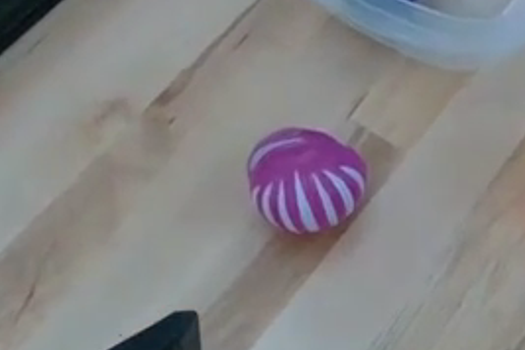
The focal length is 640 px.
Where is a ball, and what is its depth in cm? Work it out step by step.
Position in the image: (307, 170)
Edge pixels: (250, 180), (366, 180)
Span in the image = 366 − 250 = 116 px
Actual span ≈ 5.3 cm
Distance = focal length × actual span / span in the image = 640 × 5.3 / 116 = 29.2 cm
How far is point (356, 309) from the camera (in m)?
0.304
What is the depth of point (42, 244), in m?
0.320
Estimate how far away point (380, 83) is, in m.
0.354
